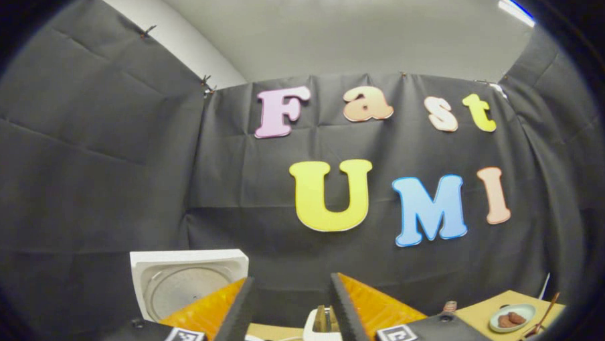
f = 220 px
Less than 2000 mm from the camera: is that where pixel (x=241, y=208) is?
Yep.
need distance pixel (x=241, y=208) to pixel (x=424, y=53)
(in mm) Use a full sentence.
The distance of pixel (x=241, y=208) from pixel (x=424, y=53) is about 2659 mm.
From where this photo was taken, how far away is pixel (x=207, y=179) in mm? Use a full sentence.
Looking through the camera, pixel (x=207, y=179) is about 982 mm away.
Depth-wise, which is further back, pixel (x=424, y=53) or pixel (x=460, y=109)? Use a full sentence.
Between pixel (x=424, y=53) and pixel (x=460, y=109), the object deeper in the scene is pixel (x=424, y=53).
Give me the range from the camera to pixel (x=434, y=65). (in mm) Use a full sentence.
The distance from the camera to pixel (x=434, y=65) comes out to 1992 mm.
Which object has the greater depth, pixel (x=255, y=242) or pixel (x=308, y=49)? Use a full sentence.
Measured from the camera, the farther of pixel (x=255, y=242) and pixel (x=308, y=49) is pixel (x=308, y=49).
